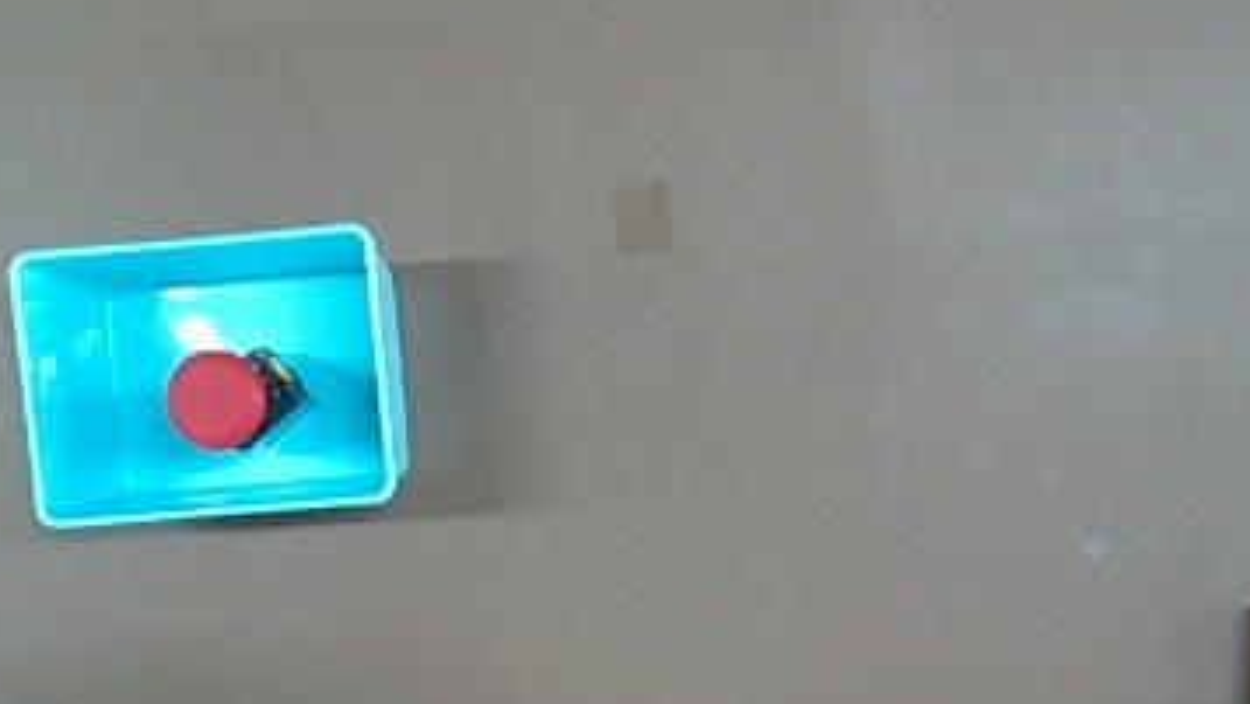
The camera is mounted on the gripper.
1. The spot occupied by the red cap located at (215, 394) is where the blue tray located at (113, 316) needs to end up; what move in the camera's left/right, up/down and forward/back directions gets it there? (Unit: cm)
right 6.8, then down 4.2, then back 7.5
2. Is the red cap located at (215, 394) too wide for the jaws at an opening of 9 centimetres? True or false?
false
